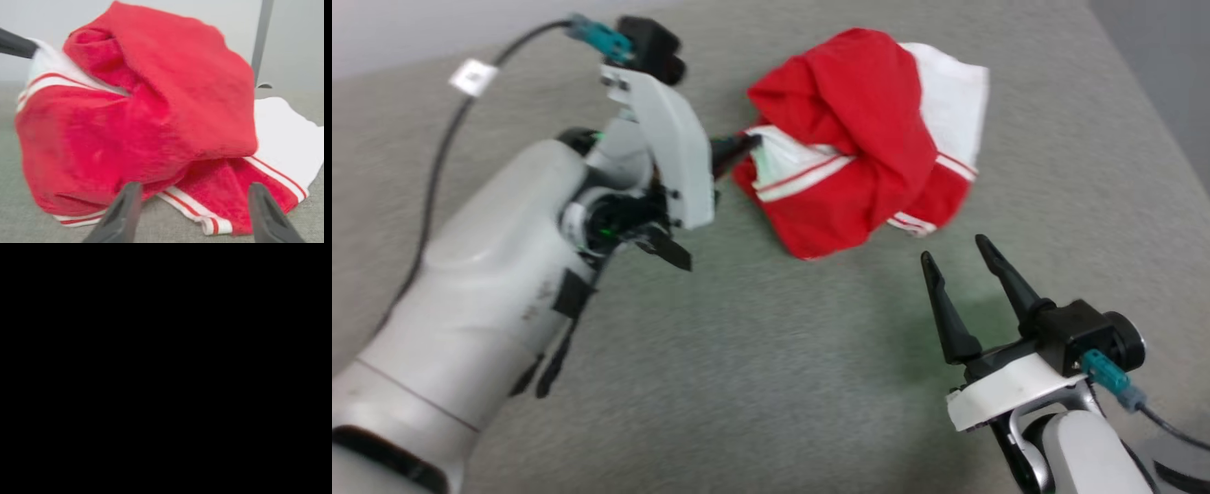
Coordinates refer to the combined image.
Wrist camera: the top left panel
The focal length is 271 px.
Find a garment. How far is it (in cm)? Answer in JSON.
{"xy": [149, 116], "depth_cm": 16.0}
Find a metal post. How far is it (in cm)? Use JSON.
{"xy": [266, 13], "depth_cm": 55.6}
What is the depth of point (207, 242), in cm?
19.1
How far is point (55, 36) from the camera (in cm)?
55.1
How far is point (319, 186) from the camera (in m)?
0.244
